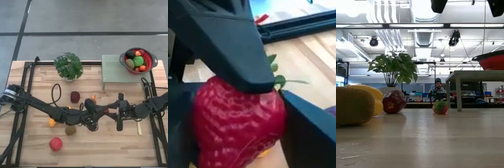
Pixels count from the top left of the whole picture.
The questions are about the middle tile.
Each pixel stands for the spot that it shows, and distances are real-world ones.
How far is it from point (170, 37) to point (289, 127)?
0.269 feet

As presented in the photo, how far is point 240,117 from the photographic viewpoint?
84 millimetres

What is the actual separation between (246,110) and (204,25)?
0.031 meters

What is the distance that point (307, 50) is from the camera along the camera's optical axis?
2.126 feet

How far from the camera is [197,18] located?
0.301 feet

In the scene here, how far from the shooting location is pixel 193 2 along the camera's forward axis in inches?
4.13

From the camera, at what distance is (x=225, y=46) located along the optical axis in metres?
0.088

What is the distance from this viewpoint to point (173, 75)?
157 millimetres

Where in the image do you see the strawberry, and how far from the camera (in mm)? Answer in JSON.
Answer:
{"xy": [238, 126], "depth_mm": 84}

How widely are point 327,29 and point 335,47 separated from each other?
0.089 metres

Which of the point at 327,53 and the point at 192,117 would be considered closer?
the point at 192,117

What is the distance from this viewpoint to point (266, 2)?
10.413ft

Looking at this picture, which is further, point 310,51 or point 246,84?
point 310,51

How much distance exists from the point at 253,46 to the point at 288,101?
0.022 metres

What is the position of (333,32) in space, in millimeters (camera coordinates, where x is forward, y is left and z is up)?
(707, -200, 128)

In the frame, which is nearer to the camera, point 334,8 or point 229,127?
point 229,127

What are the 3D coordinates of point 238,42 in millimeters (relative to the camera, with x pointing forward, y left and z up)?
(92, 5, 14)

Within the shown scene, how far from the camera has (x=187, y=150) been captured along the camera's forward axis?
9.0 centimetres
